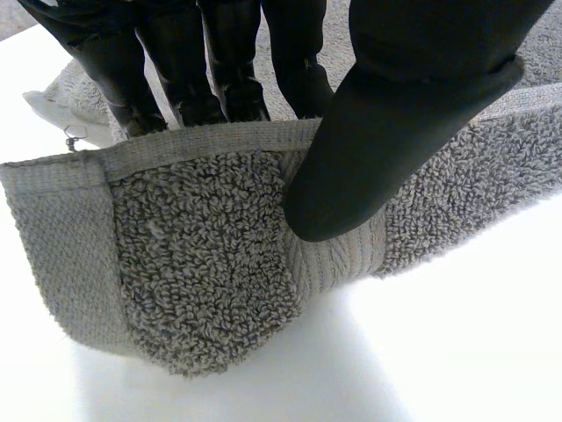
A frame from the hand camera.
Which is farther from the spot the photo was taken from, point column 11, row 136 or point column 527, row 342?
point column 11, row 136

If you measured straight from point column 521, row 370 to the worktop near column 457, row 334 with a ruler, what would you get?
43 millimetres

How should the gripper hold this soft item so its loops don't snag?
Grip the flat hem gently, without dragging.

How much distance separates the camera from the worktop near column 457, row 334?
239 millimetres

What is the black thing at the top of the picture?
A robotic hand

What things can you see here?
A black robotic hand, a grey towel, a white surface

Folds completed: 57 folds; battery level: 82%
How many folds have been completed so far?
So far, 57 folds have been completed.

